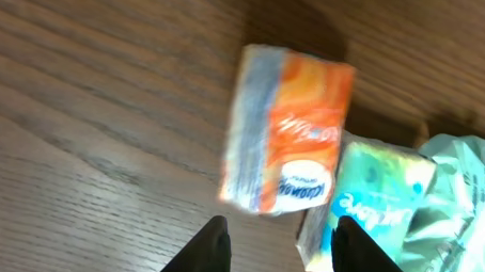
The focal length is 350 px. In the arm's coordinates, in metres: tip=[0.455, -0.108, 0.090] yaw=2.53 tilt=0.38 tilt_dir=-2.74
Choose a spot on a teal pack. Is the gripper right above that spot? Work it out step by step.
Teal pack: pixel (386, 173)
Going straight down, the gripper lands at: (246, 168)
Offset right in the picture ≈ 0.067 m
Offset up in the picture ≈ -0.005 m
Picture right, in the arm's axes = (cos(yaw), sin(yaw)) = (cos(2.53), sin(2.53)) = (-0.819, 0.574)
Picture up, in the arm's axes = (-sin(yaw), cos(yaw)) = (-0.574, -0.819)
Move = offset right · picture right + offset up · picture up = 0.067 · (-0.819, 0.574) + (-0.005) · (-0.574, -0.819) = (-0.052, 0.043) m
Target = tip + move = (0.455, -0.108) + (-0.052, 0.043) = (0.403, -0.065) m
Distance to move = √((-0.052)² + 0.043²) = 0.067 m
Lined up (within 0.02 m)? 0.067 ≥ 0.02, so no
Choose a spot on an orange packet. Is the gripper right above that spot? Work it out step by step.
Orange packet: pixel (293, 93)
Going straight down, the gripper lands at: (246, 168)
Offset right in the picture ≈ 0.020 m
Offset up in the picture ≈ 0.035 m
Picture right, in the arm's axes = (cos(yaw), sin(yaw)) = (cos(2.53), sin(2.53)) = (-0.819, 0.574)
Picture up, in the arm's axes = (-sin(yaw), cos(yaw)) = (-0.574, -0.819)
Move = offset right · picture right + offset up · picture up = 0.020 · (-0.819, 0.574) + 0.035 · (-0.574, -0.819) = (-0.036, -0.017) m
Target = tip + move = (0.455, -0.108) + (-0.036, -0.017) = (0.419, -0.125) m
Distance to move = √((-0.036)² + (-0.017)²) = 0.040 m
Lined up (within 0.02 m)? 0.040 ≥ 0.02, so no
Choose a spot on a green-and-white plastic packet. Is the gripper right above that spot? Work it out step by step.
Green-and-white plastic packet: pixel (448, 257)
Going straight down, the gripper lands at: (246, 168)
Offset right in the picture ≈ 0.109 m
Offset up in the picture ≈ -0.056 m
Picture right, in the arm's axes = (cos(yaw), sin(yaw)) = (cos(2.53), sin(2.53)) = (-0.819, 0.574)
Picture up, in the arm's axes = (-sin(yaw), cos(yaw)) = (-0.574, -0.819)
Move = offset right · picture right + offset up · picture up = 0.109 · (-0.819, 0.574) + (-0.056) · (-0.574, -0.819) = (-0.057, 0.108) m
Target = tip + move = (0.455, -0.108) + (-0.057, 0.108) = (0.398, 0.000) m
Distance to move = √((-0.057)² + 0.108²) = 0.122 m
Lined up (within 0.02 m)? 0.122 ≥ 0.02, so no
